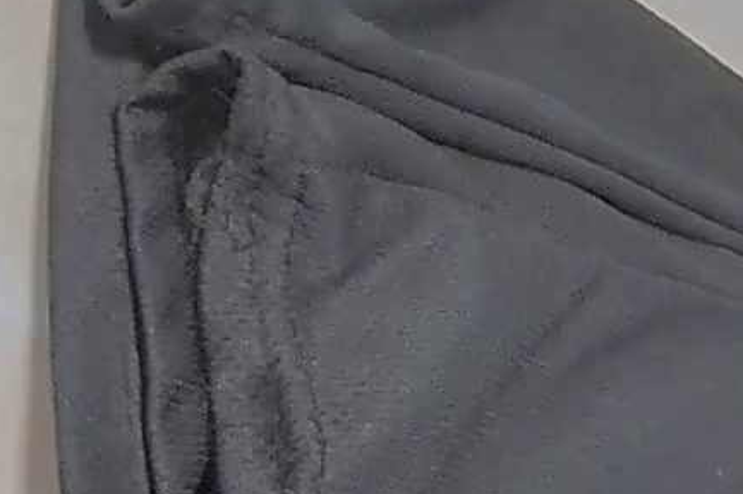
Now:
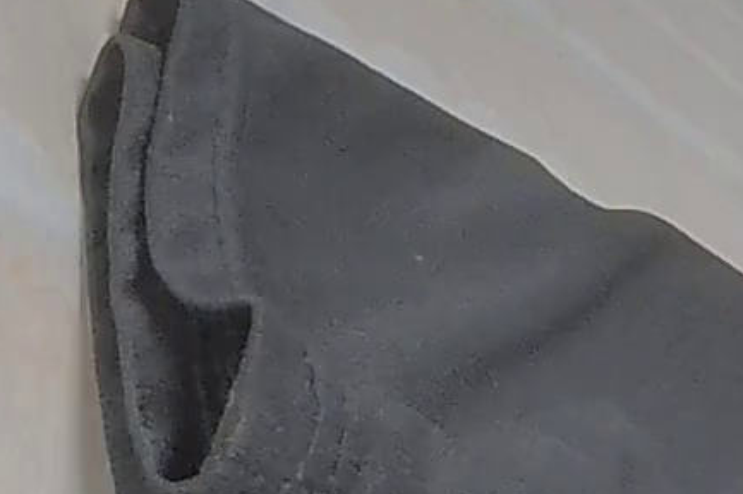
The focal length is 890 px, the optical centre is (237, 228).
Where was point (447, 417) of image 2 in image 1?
[375, 60]
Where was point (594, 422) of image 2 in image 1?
[499, 84]
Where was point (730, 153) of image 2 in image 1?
out of view
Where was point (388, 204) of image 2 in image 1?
out of view
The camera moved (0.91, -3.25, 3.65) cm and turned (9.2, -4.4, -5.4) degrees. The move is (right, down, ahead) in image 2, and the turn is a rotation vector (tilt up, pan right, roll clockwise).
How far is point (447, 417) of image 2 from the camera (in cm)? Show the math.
Same point in image 1: (375, 60)
Lens distortion: small
Corrected for the turn = (375, 60) rotated by (-9.2, 4.4, 5.4) degrees = (452, 220)
Parallax in y = 220 − 417 = -197 px
Pixels from centre = 220 − 228 = -8 px
Depth = (focal length × move down − pixels from centre × move ahead) / parallax = (890 × (-3.25) − (-8) × 3.65) / (-197) = (-2892.5 − (-29.2)) / (-197) = -2863.3 / (-197) = 14.5 cm
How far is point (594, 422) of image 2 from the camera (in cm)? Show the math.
Same point in image 1: (499, 84)
Lens distortion: too large to triangulate
Depth by eye ≈ 16.3 cm
